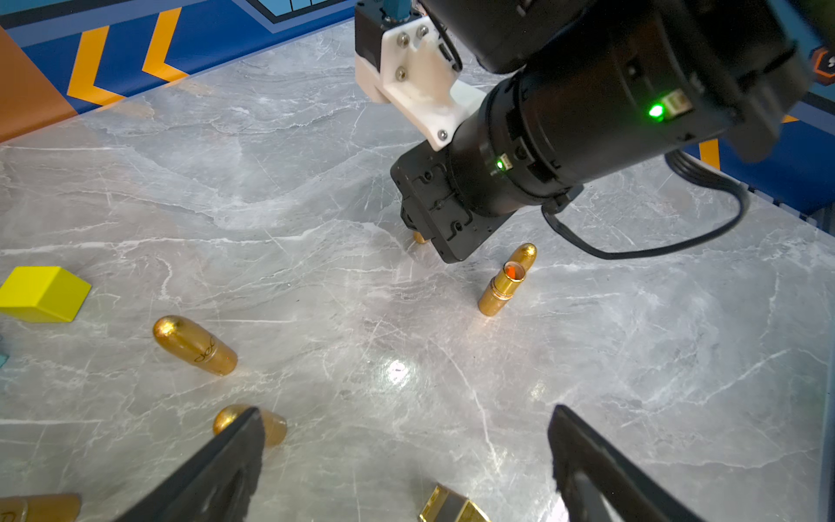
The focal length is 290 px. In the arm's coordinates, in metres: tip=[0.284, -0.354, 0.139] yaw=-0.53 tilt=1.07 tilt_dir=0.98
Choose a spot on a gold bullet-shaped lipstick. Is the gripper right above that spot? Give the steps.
Gold bullet-shaped lipstick: at (181, 336)
Spot straight below the gripper: (391, 445)
Error right in the picture: about -0.118 m
Error up in the picture: about 0.043 m
Picture right, in the arm's axes = (cos(yaw), sin(yaw)) = (cos(-0.53), sin(-0.53)) = (0.863, -0.506)
Picture up, in the arm's axes = (-sin(yaw), cos(yaw)) = (0.506, 0.863)
Move = error right * picture right + error up * picture up = -0.118 * (0.863, -0.506) + 0.043 * (0.506, 0.863) = (-0.080, 0.097) m
Target = tip + move = (0.284, -0.354) + (-0.080, 0.097) = (0.204, -0.257) m
Distance to move = sqrt((-0.080)^2 + 0.097^2) = 0.126 m
Lined up (within 0.02 m)? 0.126 >= 0.02, so no
